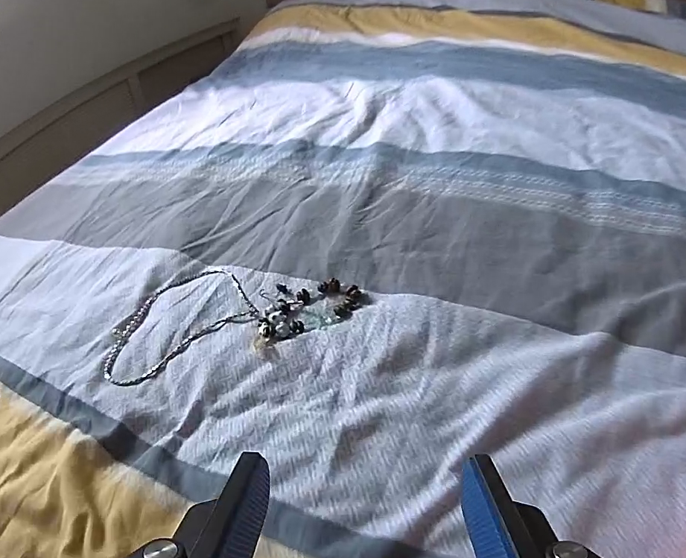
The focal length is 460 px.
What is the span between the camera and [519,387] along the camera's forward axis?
0.27m

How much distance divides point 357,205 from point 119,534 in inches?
14.25

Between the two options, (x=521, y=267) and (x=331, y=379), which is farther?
(x=521, y=267)

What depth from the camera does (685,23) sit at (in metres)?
0.93

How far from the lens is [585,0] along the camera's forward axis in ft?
3.51

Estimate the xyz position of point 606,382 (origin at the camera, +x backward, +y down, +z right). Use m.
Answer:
(-0.261, 0.063, 0.173)

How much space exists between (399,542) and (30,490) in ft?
0.90

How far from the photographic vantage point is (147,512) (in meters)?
0.24

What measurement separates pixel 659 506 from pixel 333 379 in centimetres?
22.4

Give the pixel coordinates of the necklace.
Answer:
[147,341]

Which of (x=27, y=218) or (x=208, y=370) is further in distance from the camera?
(x=27, y=218)

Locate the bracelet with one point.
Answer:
[310,308]

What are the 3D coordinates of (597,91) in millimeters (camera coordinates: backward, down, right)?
(-690, -357, 447)

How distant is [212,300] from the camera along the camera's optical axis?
0.39 metres

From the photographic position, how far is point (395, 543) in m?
0.21

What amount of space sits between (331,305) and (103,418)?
200mm

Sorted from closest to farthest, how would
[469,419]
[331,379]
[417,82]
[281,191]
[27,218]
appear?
[469,419] < [331,379] < [281,191] < [27,218] < [417,82]

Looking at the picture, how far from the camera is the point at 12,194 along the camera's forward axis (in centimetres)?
118.0

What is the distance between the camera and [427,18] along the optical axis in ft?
3.81
